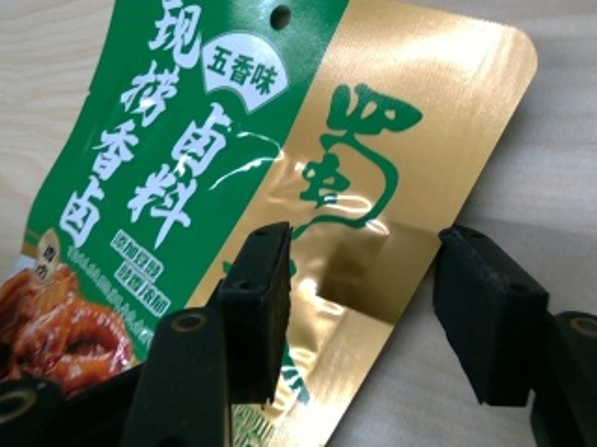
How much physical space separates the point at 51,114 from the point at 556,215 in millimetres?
214

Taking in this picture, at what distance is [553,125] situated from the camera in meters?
0.101

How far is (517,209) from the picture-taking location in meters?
0.102

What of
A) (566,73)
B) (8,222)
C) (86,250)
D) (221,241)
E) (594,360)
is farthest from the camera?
(8,222)

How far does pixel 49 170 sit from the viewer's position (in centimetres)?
18.1

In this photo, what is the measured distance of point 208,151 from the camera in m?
0.140

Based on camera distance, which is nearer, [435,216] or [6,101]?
[435,216]

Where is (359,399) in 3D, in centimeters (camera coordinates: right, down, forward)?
(1.7, 4.9, 11.2)

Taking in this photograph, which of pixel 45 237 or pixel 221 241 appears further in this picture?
pixel 45 237

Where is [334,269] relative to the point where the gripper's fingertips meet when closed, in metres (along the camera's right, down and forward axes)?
(-0.006, 0.006, 0.004)

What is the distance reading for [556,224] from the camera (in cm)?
9.8

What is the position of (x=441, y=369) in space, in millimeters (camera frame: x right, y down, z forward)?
(37, 38, 103)

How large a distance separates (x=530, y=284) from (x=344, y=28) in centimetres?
9.3

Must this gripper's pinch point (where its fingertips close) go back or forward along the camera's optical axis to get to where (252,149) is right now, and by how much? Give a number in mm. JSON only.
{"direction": "forward", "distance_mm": 21}

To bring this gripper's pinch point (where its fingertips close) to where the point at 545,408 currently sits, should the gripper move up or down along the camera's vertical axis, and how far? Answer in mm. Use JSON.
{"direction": "down", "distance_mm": 23}

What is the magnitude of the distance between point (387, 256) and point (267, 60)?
7.5cm

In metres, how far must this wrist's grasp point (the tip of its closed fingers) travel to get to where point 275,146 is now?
0.043

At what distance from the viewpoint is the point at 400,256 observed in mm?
108

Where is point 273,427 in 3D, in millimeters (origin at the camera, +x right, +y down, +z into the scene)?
(-7, 60, 118)

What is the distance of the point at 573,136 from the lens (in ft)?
0.322

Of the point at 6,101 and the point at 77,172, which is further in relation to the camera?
the point at 6,101

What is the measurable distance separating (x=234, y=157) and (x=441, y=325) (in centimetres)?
8.2

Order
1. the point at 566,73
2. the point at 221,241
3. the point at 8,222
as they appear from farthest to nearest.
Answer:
the point at 8,222, the point at 221,241, the point at 566,73

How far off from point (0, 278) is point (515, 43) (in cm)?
23.0

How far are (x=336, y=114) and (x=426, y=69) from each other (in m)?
0.028

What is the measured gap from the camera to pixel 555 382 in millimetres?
60

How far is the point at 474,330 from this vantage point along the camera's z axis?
0.072 metres
